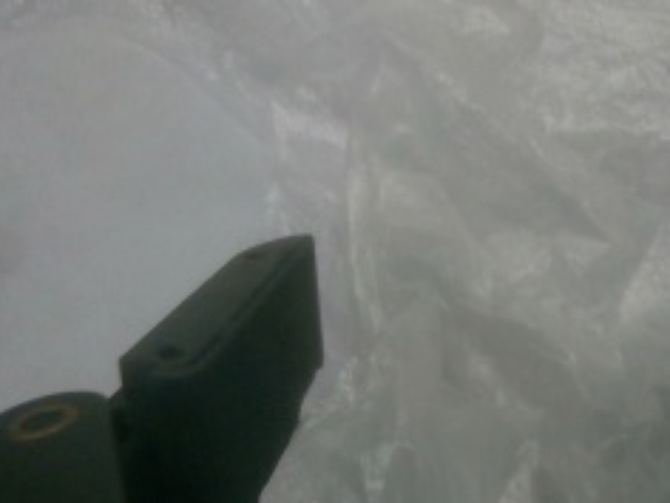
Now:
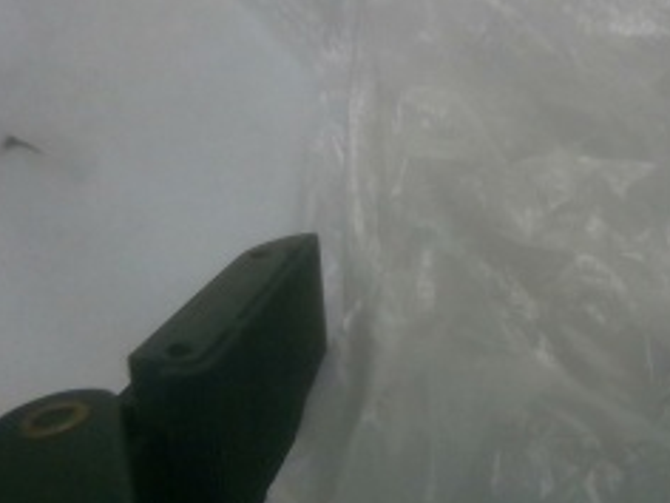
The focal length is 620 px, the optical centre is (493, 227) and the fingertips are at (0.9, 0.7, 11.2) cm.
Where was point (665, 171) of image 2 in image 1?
[619, 248]
